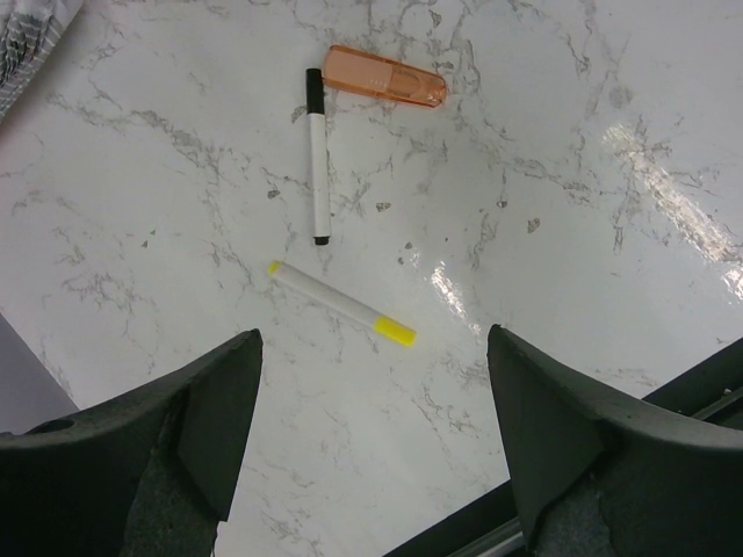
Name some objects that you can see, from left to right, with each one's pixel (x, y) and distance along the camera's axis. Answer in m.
yellow marker: [288, 275], 0.343 m
black and white marker: [315, 88], 0.314 m
orange translucent plastic case: [346, 69], 0.302 m

